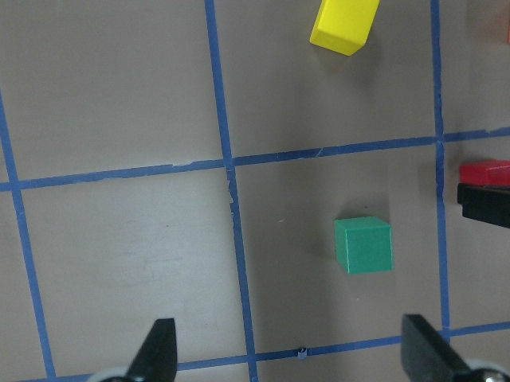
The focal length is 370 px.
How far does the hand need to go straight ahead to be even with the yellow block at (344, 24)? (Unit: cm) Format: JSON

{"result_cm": 21.7}

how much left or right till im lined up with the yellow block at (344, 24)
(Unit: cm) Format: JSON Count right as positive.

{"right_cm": 7.0}

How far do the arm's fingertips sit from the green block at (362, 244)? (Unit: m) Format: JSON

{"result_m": 0.241}

